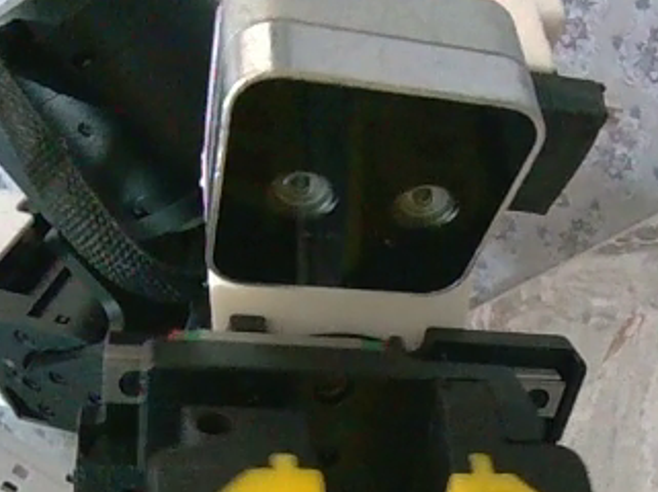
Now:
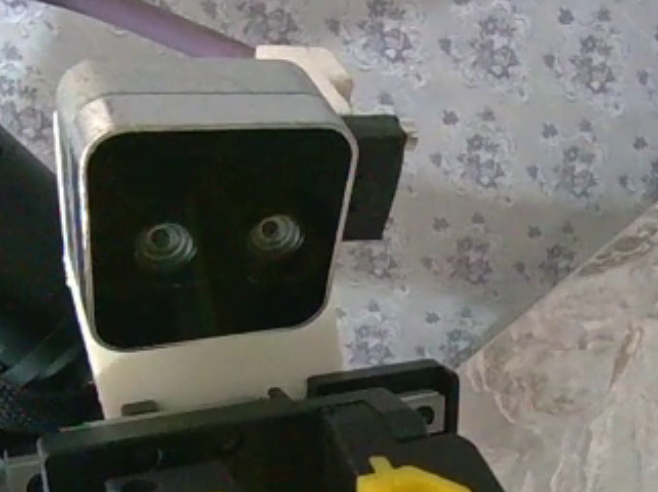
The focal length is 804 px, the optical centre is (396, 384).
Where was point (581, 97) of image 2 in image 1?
[638, 83]
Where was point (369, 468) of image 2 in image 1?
moved
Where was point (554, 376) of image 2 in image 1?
hidden
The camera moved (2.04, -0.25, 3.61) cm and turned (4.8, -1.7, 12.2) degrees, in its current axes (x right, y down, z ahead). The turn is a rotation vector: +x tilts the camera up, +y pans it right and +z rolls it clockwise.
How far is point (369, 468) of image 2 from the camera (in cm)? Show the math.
In image 1: it moved, so can't triangulate
Estimated depth: about 14.2 cm
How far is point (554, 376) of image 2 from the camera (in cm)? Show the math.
In image 1: hidden, so can't triangulate
Estimated depth: about 58.5 cm
